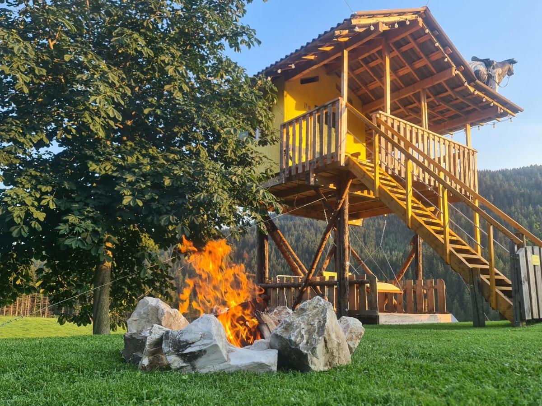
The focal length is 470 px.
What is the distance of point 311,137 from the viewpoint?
11125 millimetres

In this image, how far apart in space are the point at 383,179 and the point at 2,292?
27.9ft

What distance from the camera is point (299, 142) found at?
11.3 meters

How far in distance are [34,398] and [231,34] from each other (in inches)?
318

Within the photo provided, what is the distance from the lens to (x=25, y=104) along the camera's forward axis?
8047mm

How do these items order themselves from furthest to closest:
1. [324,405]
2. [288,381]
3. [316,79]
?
[316,79], [288,381], [324,405]

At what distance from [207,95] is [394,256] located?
28.5 m

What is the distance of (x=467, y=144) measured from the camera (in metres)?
13.8

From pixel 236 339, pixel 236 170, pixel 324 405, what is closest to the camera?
pixel 324 405

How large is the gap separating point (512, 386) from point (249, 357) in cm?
204

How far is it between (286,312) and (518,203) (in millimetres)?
36799

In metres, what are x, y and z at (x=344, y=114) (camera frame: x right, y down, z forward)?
(1.60, -1.93, 10.28)

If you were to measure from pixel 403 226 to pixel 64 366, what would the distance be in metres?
36.1

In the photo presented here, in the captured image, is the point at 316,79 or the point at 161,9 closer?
the point at 161,9

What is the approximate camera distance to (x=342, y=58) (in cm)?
1099

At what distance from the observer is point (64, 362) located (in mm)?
4465

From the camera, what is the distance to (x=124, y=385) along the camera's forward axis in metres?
3.46

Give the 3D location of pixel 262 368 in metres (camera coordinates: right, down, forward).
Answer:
(-0.07, 1.38, 3.92)

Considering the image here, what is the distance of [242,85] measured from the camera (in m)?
9.95

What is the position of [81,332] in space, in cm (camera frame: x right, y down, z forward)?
(-900, 615, 2230)

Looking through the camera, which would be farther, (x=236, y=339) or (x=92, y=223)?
(x=92, y=223)

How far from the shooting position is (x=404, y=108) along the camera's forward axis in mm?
15078
